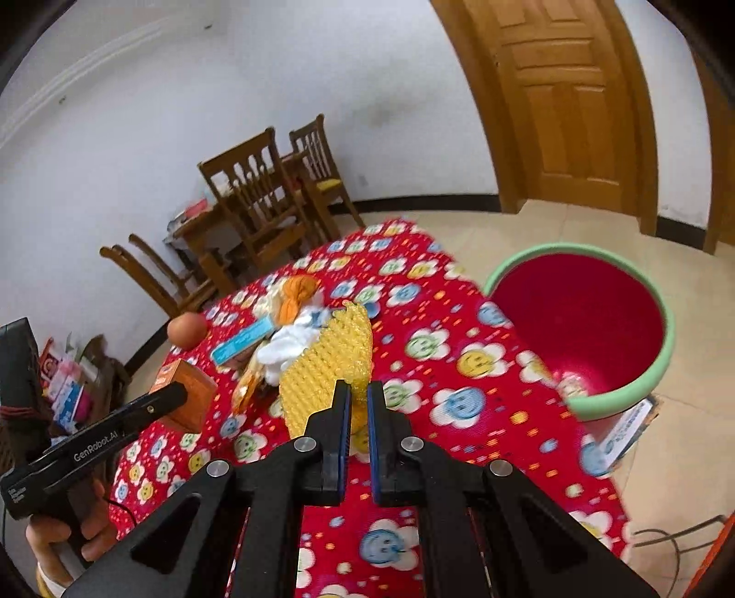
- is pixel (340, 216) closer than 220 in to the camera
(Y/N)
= Y.
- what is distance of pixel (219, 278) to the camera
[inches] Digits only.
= 49.4
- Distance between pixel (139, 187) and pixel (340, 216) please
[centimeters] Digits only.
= 187.5
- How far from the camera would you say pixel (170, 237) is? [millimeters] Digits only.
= 1800
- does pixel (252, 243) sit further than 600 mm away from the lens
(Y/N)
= Y.
